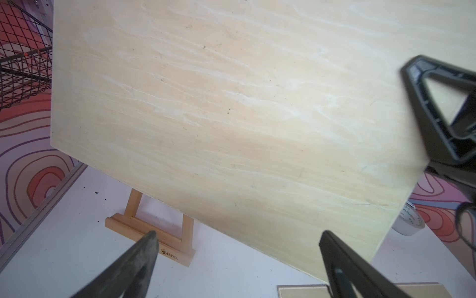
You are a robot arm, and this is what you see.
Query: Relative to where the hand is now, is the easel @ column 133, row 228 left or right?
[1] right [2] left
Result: 2
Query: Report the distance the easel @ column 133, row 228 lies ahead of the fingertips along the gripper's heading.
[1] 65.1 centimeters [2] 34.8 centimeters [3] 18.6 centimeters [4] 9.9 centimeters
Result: 3
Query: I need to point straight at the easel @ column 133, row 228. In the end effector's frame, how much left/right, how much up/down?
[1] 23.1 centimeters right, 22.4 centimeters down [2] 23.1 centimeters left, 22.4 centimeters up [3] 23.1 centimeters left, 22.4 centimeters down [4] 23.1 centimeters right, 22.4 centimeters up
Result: 3
